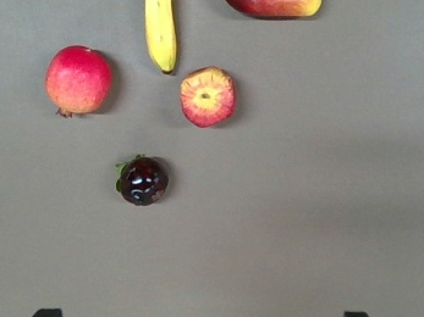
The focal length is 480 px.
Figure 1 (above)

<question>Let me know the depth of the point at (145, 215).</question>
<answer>The point at (145, 215) sits about 63.5 cm away.</answer>
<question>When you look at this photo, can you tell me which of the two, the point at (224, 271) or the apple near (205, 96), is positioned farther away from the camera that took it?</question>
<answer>The point at (224, 271) lies farther out.</answer>
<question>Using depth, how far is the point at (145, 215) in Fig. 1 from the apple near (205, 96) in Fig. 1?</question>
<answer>Looks like 19.2 cm.</answer>
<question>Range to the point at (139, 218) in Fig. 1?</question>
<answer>Close to 63.6 cm.</answer>
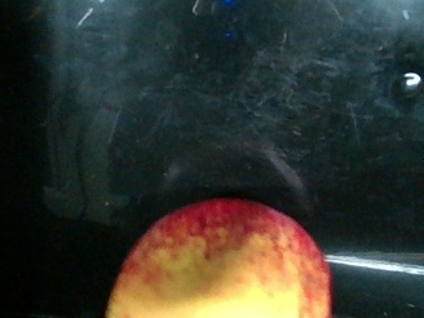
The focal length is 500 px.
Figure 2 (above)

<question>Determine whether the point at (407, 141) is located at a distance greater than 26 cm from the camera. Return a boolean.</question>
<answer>False</answer>
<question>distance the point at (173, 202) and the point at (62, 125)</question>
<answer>About 4.5 cm apart.</answer>
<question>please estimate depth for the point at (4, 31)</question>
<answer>Roughly 16.2 cm from the viewpoint.</answer>
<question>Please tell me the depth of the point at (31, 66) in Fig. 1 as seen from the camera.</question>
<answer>The camera is 61.2 cm from the point at (31, 66) in Fig. 1.</answer>
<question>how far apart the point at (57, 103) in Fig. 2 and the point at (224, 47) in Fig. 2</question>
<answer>5.8 cm</answer>
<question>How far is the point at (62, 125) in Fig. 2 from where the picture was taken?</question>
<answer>17.0 cm.</answer>
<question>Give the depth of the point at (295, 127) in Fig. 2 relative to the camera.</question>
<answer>It's roughly 16.4 cm from the lens.</answer>
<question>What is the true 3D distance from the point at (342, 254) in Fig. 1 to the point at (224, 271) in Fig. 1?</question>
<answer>I'd say 16.1 cm.</answer>
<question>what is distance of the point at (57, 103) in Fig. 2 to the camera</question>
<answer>Close to 16.8 cm.</answer>
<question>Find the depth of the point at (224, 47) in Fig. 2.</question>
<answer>About 15.8 cm.</answer>
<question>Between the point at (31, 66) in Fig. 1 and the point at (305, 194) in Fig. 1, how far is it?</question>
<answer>It's about 38.8 cm.</answer>
